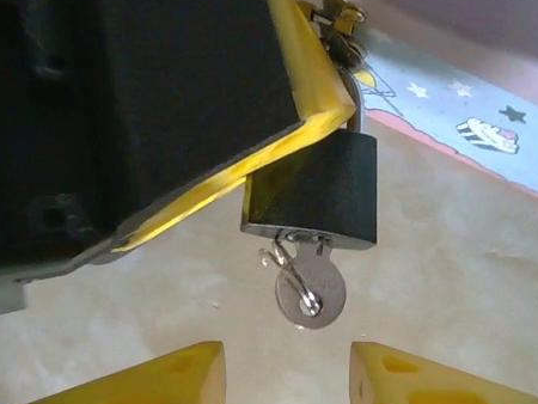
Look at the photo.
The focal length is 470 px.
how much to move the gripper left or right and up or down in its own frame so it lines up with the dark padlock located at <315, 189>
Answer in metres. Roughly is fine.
right: 0.01; up: 0.03
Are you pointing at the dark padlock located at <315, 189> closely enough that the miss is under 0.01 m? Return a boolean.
False
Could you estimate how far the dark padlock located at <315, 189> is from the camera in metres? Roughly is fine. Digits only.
0.11
